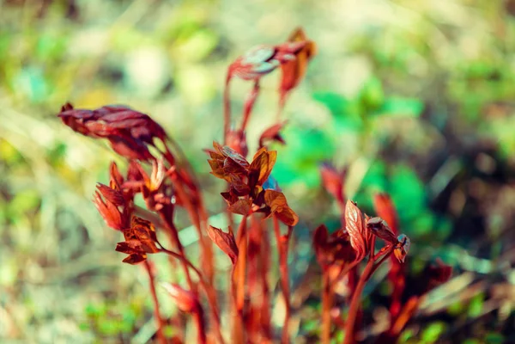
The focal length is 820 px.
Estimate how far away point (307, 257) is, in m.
0.670
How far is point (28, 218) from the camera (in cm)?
72.8
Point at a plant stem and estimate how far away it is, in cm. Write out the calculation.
Position in the image: (250, 104)
Edge pixels: (241, 130), (257, 79)
Size in pixels = √((257 − 241)² + (130 − 79)²) = 53 px
Actual size ≈ 3.2 cm
Distance from the camera = focal length × actual size ÷ size in pixels = 820 × 3.2 ÷ 53 = 49.5 cm
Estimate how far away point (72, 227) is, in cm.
72.6
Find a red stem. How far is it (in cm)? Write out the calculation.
Position in the image: (227, 108)
Edge pixels: (226, 144), (227, 71)
Size in pixels = √((227 − 226)² + (144 − 71)²) = 73 px
Actual size ≈ 4.4 cm
Distance from the camera = focal length × actual size ÷ size in pixels = 820 × 4.4 ÷ 73 = 49.4 cm
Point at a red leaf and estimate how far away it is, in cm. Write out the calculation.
Position in the image: (298, 63)
Edge pixels: (285, 93), (305, 35)
Size in pixels = √((305 − 285)² + (93 − 35)²) = 61 px
Actual size ≈ 3.8 cm
Distance from the camera = focal length × actual size ÷ size in pixels = 820 × 3.8 ÷ 61 = 51.1 cm
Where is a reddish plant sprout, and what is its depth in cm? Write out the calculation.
Position in the image: (395, 264)
Edge pixels: (384, 193), (397, 316)
Size in pixels = √((397 − 384)² + (316 − 193)²) = 124 px
Actual size ≈ 7.7 cm
Distance from the camera = focal length × actual size ÷ size in pixels = 820 × 7.7 ÷ 124 = 50.9 cm
